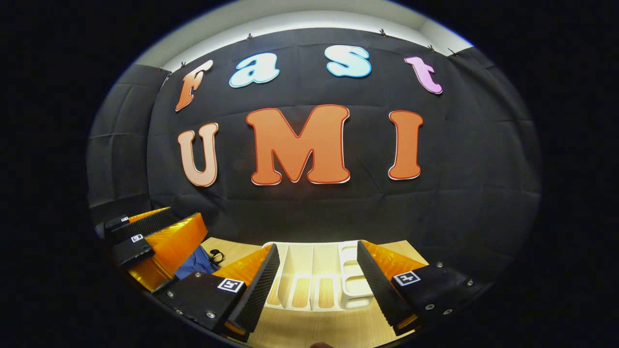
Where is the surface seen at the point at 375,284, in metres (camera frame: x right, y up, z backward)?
(0.045, -0.084, -0.075)

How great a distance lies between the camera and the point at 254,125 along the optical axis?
1.580 feet

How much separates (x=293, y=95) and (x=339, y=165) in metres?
0.32

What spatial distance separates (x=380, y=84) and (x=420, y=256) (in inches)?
31.11

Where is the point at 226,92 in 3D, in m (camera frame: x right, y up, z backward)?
(-0.354, 0.404, -0.473)

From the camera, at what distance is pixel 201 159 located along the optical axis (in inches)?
20.77

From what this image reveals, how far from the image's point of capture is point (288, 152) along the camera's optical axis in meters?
0.50

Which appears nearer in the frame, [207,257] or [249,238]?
[207,257]

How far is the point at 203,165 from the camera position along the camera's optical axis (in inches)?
20.99

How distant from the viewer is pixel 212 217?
63.0cm

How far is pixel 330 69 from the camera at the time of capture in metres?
0.44

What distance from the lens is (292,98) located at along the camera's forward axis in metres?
0.47

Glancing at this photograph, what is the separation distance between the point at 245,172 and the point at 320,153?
284mm

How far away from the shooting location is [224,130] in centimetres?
49.7

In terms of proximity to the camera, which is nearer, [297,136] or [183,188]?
[297,136]

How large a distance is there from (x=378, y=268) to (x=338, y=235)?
53.7cm

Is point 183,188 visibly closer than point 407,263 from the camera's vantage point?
No

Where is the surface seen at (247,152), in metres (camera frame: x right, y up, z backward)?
(-0.228, 0.101, -0.512)

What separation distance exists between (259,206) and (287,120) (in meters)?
0.38

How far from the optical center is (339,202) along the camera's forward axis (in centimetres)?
53.4

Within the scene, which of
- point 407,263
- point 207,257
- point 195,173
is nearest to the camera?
point 407,263

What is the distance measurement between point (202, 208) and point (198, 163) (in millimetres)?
264

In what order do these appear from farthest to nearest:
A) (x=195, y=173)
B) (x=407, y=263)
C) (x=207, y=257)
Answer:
(x=195, y=173) > (x=207, y=257) > (x=407, y=263)
